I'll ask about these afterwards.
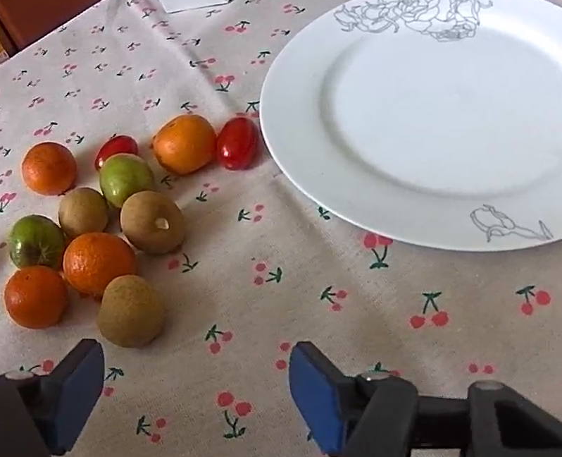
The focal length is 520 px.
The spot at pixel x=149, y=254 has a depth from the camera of 9.2 inches.
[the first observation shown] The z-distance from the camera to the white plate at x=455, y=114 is 9.9 inches.
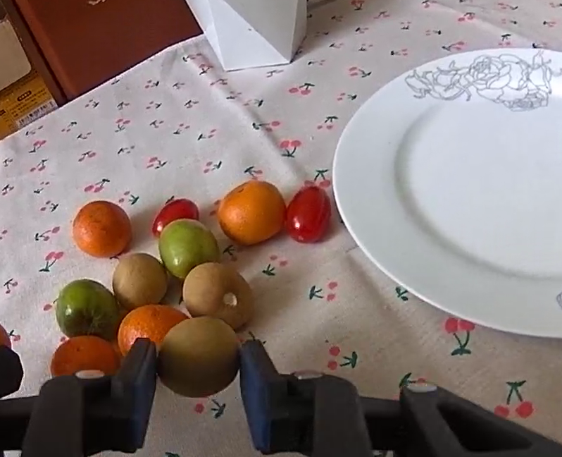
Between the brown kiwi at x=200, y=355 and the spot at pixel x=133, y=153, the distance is 9.7 inches.
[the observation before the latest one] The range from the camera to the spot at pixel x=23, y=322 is 8.4 inches.
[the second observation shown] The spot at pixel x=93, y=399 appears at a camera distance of 3.6 inches.
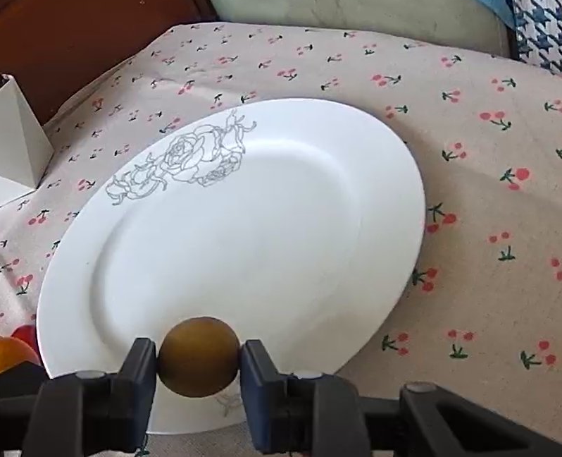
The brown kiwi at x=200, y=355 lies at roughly 5.3 inches from the camera.
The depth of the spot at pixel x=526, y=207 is 8.6 inches.
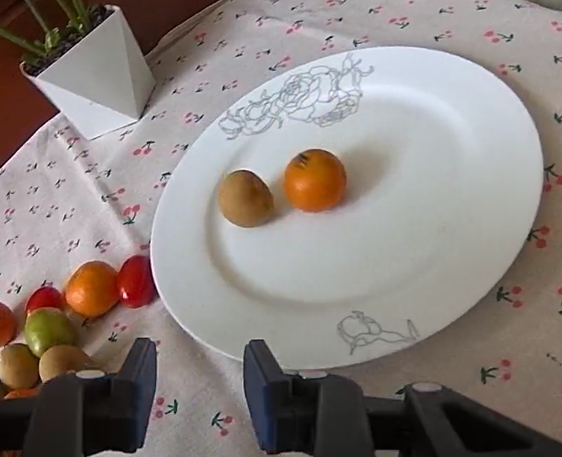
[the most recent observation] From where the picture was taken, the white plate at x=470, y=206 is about 8.9 inches away.
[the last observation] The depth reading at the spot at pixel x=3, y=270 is 13.9 inches.
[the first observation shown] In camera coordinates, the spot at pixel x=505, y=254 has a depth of 8.0 inches.
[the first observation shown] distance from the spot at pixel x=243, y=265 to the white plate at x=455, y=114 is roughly 5.1 inches
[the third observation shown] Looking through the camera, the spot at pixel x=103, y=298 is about 10.4 inches away.
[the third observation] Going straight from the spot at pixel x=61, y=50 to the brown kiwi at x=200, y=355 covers 16.7 inches.
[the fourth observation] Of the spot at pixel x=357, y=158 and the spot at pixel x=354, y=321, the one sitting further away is the spot at pixel x=357, y=158.
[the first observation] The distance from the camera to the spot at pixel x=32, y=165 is 10.6 inches.
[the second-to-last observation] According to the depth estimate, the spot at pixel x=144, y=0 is 19.4 inches from the camera.
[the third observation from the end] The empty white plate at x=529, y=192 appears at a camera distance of 9.2 inches.
